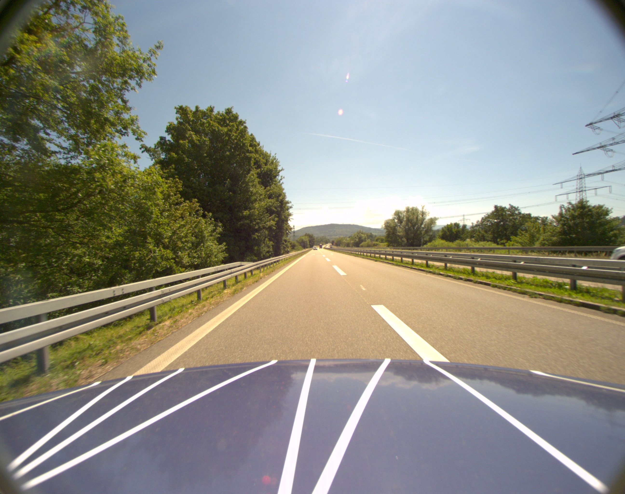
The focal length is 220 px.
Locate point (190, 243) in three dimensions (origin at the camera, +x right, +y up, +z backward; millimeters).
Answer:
(-7085, 366, -12618)

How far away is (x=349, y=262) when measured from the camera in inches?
841

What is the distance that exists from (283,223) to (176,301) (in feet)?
73.6

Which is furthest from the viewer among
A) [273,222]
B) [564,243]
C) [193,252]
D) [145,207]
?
[564,243]

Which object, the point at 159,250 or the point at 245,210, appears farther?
the point at 245,210

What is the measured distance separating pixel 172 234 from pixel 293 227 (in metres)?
27.0

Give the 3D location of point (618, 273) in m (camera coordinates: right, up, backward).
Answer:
(6.77, -0.54, -4.88)

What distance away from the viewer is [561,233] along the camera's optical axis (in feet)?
87.7

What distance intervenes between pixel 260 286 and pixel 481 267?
9081 mm

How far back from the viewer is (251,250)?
1927cm

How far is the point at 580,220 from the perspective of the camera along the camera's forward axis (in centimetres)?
2618

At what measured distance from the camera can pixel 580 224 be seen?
87.5 feet

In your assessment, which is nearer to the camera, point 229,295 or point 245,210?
point 229,295

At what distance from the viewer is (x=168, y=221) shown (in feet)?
31.2

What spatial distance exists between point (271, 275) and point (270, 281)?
2280mm

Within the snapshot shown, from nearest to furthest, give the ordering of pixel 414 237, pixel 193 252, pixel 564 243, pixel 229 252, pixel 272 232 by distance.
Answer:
pixel 193 252, pixel 229 252, pixel 272 232, pixel 564 243, pixel 414 237

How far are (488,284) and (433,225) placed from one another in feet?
238

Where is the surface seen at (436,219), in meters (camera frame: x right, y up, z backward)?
(39.13, 9.49, -69.78)

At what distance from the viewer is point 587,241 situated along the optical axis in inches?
1002

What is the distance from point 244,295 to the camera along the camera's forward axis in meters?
7.80

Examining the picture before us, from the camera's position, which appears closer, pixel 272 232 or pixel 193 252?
pixel 193 252

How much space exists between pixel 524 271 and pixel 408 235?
70.2 meters

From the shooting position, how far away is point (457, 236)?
240 ft
